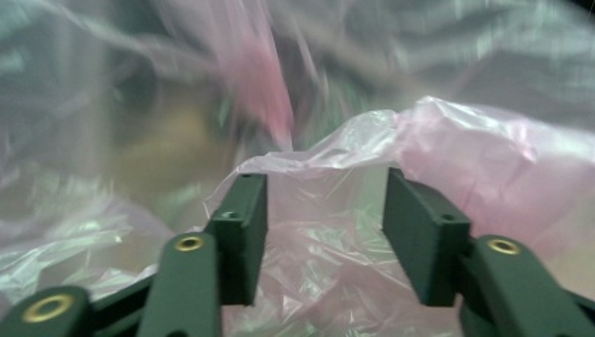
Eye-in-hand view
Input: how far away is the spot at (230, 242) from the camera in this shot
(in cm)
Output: That's 7 centimeters.
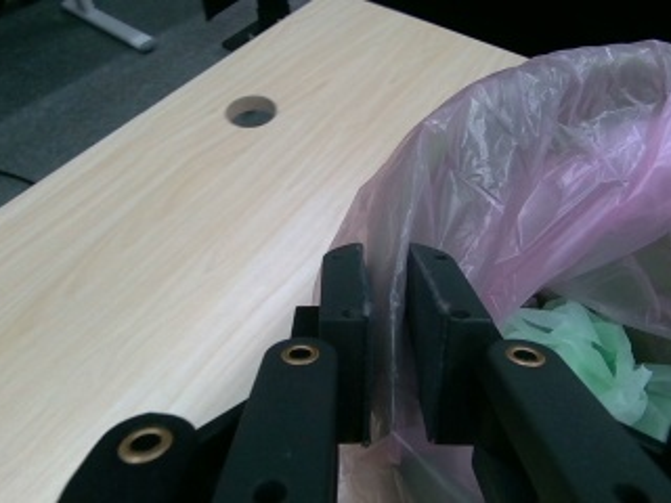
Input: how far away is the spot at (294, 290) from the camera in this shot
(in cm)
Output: That's 33 centimeters.
